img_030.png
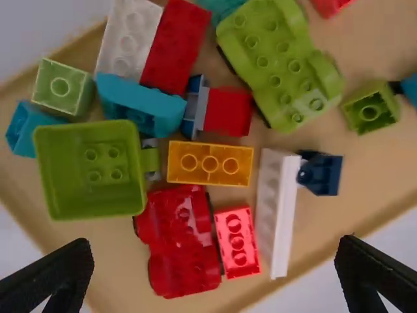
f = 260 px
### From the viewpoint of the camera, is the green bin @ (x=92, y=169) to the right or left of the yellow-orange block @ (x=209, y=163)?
left

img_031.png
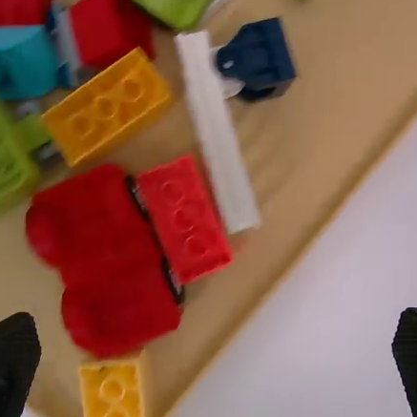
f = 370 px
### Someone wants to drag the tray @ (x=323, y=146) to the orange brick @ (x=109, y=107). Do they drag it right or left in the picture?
left

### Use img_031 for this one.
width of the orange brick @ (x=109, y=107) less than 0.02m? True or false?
False

